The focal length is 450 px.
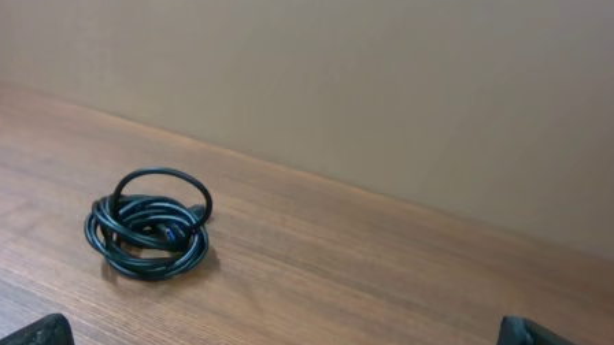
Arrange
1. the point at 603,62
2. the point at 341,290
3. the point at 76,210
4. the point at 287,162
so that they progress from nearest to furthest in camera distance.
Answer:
the point at 341,290 → the point at 76,210 → the point at 603,62 → the point at 287,162

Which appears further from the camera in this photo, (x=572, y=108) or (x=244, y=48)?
(x=244, y=48)

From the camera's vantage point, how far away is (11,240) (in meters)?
0.399

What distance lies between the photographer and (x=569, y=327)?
16.96 inches

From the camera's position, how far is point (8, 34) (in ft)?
2.483

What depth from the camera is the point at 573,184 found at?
0.560m

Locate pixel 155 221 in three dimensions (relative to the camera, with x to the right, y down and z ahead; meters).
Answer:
(-0.144, 0.046, 0.415)

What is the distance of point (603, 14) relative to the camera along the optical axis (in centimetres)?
49.2

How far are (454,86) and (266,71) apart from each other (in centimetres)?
25.5

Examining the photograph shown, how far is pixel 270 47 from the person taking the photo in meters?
0.621

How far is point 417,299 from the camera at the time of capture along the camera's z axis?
1.412ft

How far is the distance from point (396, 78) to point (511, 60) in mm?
136

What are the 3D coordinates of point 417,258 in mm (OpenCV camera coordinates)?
(122, 96, 499)

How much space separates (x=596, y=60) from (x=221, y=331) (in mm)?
495

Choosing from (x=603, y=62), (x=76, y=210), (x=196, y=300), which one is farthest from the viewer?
(x=603, y=62)

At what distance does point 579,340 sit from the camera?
0.418 metres

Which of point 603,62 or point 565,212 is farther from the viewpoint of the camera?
point 565,212

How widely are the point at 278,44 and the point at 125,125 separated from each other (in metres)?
0.290

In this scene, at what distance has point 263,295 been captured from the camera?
39.6cm

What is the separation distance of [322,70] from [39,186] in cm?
38.0

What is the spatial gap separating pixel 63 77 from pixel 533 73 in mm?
725

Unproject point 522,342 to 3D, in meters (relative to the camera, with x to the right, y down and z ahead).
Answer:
(0.043, 0.034, 0.089)

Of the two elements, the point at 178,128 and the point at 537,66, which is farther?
the point at 178,128
